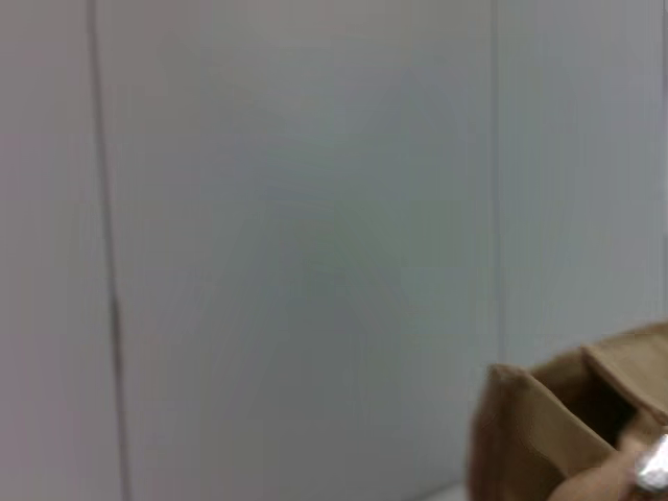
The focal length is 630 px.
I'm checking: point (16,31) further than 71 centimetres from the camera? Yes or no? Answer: No
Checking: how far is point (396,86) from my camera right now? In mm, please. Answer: 544 millimetres
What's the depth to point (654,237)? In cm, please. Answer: 84.8 centimetres
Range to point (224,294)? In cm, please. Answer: 44.5 centimetres
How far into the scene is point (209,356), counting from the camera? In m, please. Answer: 0.439 metres
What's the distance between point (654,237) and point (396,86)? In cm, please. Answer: 49.7 centimetres
